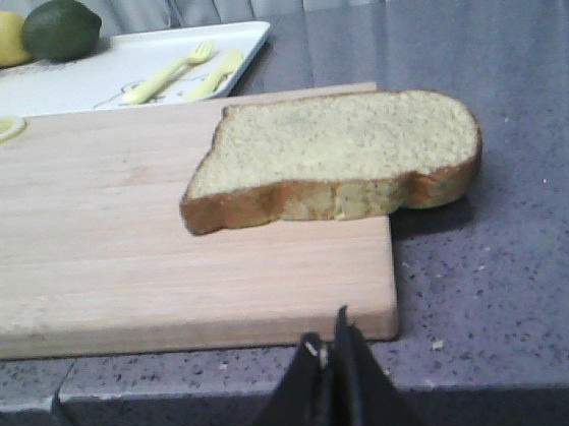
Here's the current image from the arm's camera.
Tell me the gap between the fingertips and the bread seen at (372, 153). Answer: 14.4 cm
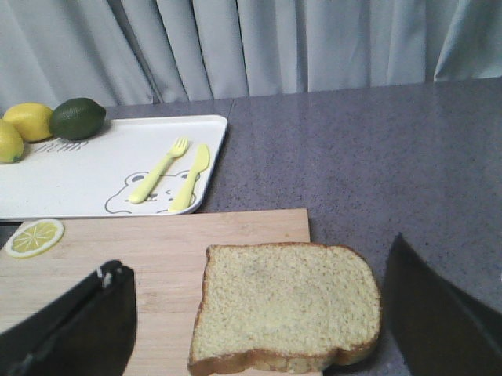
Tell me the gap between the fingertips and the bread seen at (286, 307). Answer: 19.5 cm
